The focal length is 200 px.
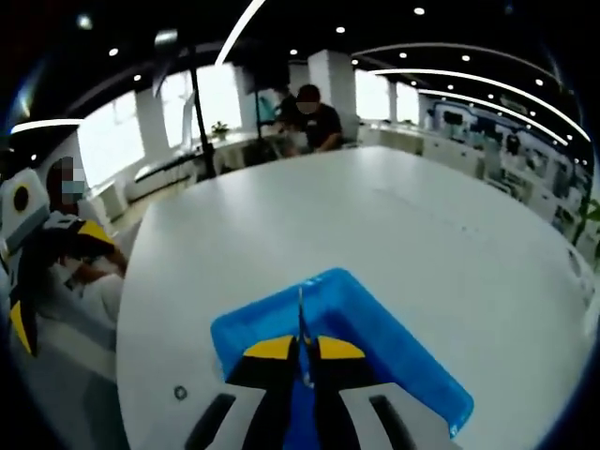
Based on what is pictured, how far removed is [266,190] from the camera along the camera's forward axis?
1.600ft

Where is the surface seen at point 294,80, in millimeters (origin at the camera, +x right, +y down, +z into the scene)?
(-161, -3374, 3193)

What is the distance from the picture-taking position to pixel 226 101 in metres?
3.005

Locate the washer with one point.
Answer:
[179, 392]

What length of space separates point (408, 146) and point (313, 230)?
117.81 inches

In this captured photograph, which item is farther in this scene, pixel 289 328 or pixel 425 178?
pixel 425 178

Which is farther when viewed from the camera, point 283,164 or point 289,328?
point 283,164

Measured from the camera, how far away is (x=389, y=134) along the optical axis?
8.428ft

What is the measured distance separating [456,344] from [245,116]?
4.347 metres

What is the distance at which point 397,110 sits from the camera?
412.3cm

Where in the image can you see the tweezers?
[300, 323]

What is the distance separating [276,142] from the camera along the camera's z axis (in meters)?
2.006

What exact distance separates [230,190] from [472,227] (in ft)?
1.999

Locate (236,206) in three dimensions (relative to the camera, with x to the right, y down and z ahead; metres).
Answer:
(-0.148, -0.074, 0.425)

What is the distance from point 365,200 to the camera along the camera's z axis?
1.332 feet

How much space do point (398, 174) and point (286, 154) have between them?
1.795 metres

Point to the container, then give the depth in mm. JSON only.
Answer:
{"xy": [375, 328], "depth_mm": 142}

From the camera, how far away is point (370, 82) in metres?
3.478

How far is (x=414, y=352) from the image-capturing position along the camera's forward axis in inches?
4.19

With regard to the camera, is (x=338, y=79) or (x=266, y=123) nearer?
(x=266, y=123)
